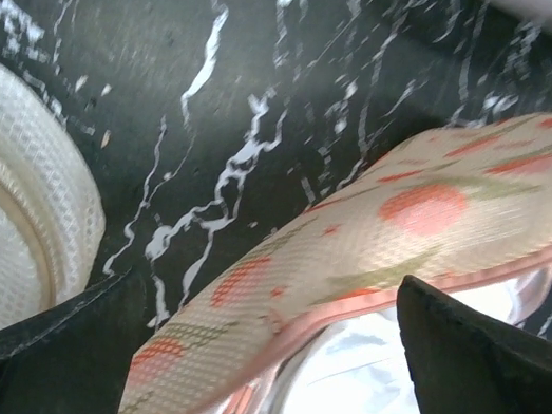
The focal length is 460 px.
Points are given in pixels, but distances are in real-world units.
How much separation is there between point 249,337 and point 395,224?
0.064 metres

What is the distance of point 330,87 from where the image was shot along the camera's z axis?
277mm

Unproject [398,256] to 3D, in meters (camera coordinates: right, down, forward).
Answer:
(0.042, 0.017, 0.156)

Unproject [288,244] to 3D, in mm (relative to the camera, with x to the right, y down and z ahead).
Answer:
(5, 14, 174)

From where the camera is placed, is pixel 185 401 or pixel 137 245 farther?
pixel 137 245

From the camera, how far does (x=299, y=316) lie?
0.151 metres

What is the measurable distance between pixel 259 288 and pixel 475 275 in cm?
7.4

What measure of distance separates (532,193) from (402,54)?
0.165 m

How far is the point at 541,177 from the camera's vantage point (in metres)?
0.159

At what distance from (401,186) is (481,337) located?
9.5cm

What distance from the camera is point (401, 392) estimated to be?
322 millimetres

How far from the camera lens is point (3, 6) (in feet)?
0.649

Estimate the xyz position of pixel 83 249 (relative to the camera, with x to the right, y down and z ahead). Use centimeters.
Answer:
(-8.8, 2.0, 20.7)

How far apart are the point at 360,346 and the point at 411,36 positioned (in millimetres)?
201

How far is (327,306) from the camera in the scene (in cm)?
15.2

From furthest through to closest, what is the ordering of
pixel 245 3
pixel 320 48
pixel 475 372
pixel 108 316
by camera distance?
pixel 320 48 > pixel 245 3 > pixel 108 316 > pixel 475 372

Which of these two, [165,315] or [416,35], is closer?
[165,315]

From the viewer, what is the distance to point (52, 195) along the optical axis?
194mm

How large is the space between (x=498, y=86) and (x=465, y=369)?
0.301 meters

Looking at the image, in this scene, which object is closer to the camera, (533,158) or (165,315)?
(533,158)

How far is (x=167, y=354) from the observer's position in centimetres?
16.1

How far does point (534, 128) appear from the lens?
0.186m

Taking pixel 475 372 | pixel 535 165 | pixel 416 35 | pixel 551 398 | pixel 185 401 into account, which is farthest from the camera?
pixel 416 35
